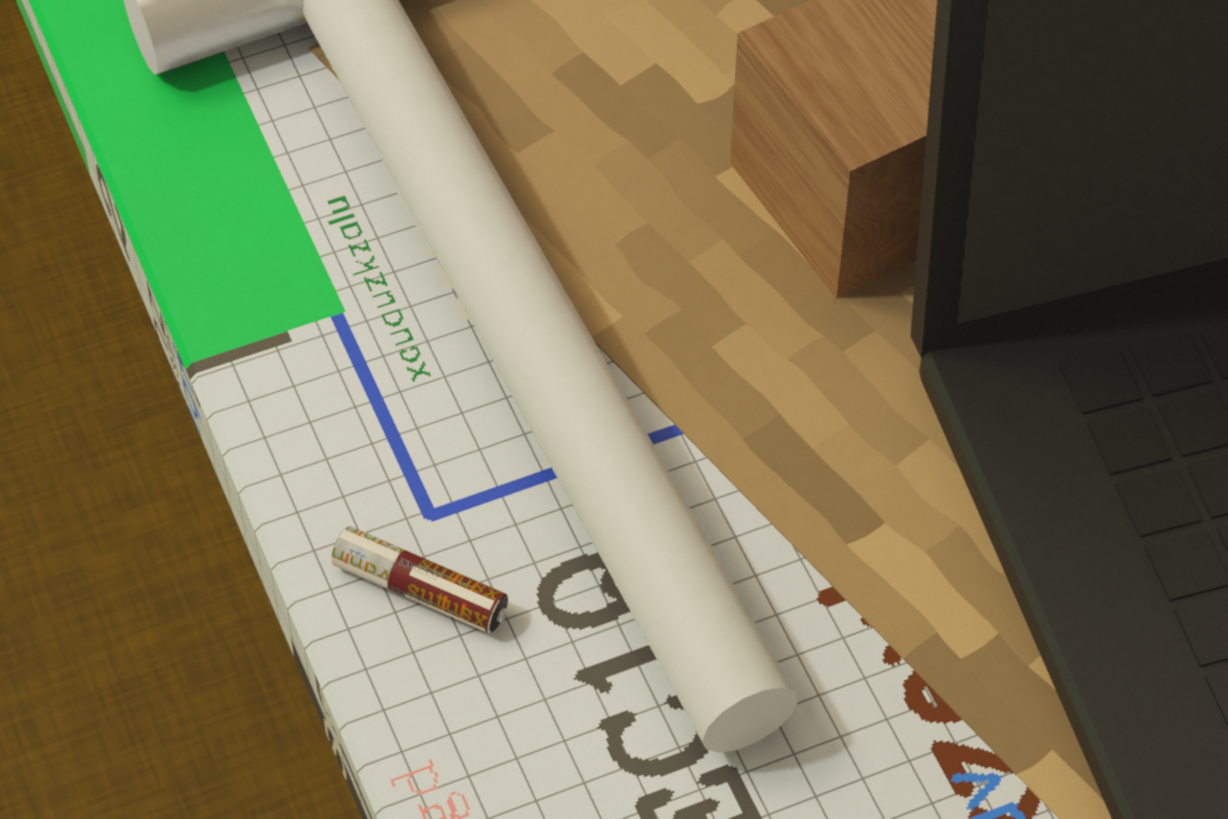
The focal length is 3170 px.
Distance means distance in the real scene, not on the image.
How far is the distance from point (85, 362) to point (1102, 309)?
1.14 metres

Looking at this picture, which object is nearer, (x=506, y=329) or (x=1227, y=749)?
(x=1227, y=749)

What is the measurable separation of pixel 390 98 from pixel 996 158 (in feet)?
0.56

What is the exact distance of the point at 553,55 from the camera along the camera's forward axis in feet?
2.87

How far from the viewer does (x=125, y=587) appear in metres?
1.78

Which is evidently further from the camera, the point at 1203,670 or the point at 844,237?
the point at 844,237

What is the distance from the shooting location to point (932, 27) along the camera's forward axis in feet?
2.67

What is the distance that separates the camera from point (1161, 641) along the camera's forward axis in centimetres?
75.6

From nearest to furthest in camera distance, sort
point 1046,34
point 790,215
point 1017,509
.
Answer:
point 1046,34, point 1017,509, point 790,215

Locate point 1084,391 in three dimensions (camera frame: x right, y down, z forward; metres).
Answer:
(0.118, -0.004, 0.796)

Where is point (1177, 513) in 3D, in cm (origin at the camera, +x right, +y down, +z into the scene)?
(13.8, 2.5, 77.6)

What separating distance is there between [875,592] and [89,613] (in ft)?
3.47

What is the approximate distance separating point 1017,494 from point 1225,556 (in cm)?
5.2

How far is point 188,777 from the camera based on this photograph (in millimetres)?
1711

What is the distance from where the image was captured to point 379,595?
77.7 cm

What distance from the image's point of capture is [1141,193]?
78.1 cm

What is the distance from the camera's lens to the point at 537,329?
79.1 centimetres

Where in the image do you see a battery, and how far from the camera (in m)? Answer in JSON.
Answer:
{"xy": [419, 579], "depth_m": 0.768}
